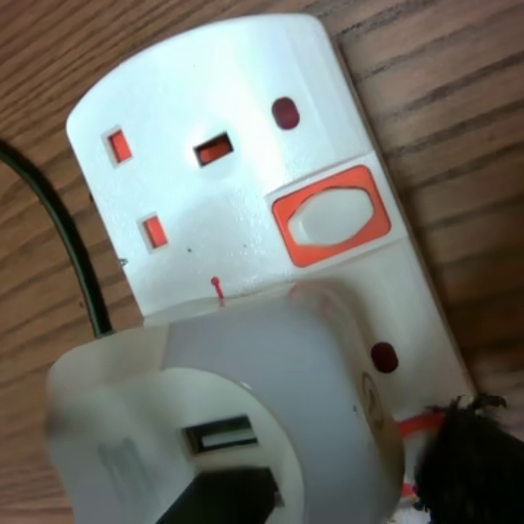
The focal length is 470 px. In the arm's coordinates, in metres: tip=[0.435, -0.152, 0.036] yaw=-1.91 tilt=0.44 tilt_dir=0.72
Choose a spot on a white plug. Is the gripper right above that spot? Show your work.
White plug: pixel (227, 393)
Where the gripper would land: (207, 433)
Error right in the image ~ 0.009 m
Error up in the image ~ 0.018 m
Image right, in the arm's axes = (cos(yaw), sin(yaw)) = (cos(-1.91), sin(-1.91)) = (-0.333, -0.943)
Image up, in the arm's axes = (-sin(yaw), cos(yaw)) = (0.943, -0.333)
Move = error right * image right + error up * image up = 0.009 * (-0.333, -0.943) + 0.018 * (0.943, -0.333) = (0.014, -0.014) m
Target = tip + move = (0.435, -0.152) + (0.014, -0.014) = (0.449, -0.166) m
Distance to move = sqrt(0.014**2 + (-0.014)**2) = 0.01980 m
Lined up (within 0.02 m)? 0.01980 < 0.02, so yes
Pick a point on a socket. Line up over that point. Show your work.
Socket: pixel (227, 173)
Where the gripper would land: (207, 433)
Error right in the image ~ -0.004 m
Error up in the image ~ 0.051 m
Image right, in the arm's axes = (cos(yaw), sin(yaw)) = (cos(-1.91), sin(-1.91)) = (-0.333, -0.943)
Image up, in the arm's axes = (-sin(yaw), cos(yaw)) = (0.943, -0.333)
Move = error right * image right + error up * image up = -0.004 * (-0.333, -0.943) + 0.051 * (0.943, -0.333) = (0.049, -0.013) m
Target = tip + move = (0.435, -0.152) + (0.049, -0.013) = (0.484, -0.165) m
Distance to move = sqrt(0.049**2 + (-0.013)**2) = 0.051 m
Lined up already (within 0.02 m)? 0.051 >= 0.02, so no
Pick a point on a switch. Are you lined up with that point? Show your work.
Switch: pixel (331, 219)
Where the gripper would land: (207, 433)
Error right in the image ~ 0.018 m
Error up in the image ~ 0.041 m
Image right, in the arm's axes = (cos(yaw), sin(yaw)) = (cos(-1.91), sin(-1.91)) = (-0.333, -0.943)
Image up, in the arm's axes = (-sin(yaw), cos(yaw)) = (0.943, -0.333)
Move = error right * image right + error up * image up = 0.018 * (-0.333, -0.943) + 0.041 * (0.943, -0.333) = (0.033, -0.031) m
Target = tip + move = (0.435, -0.152) + (0.033, -0.031) = (0.468, -0.183) m
Distance to move = sqrt(0.033**2 + (-0.031)**2) = 0.045 m
Lined up (within 0.02 m)? 0.045 >= 0.02, so no
